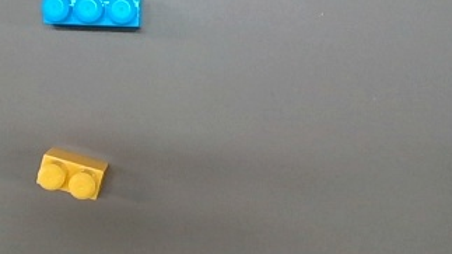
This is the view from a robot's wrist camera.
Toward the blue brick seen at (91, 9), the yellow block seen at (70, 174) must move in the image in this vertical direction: up.
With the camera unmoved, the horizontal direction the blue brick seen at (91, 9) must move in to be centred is right.
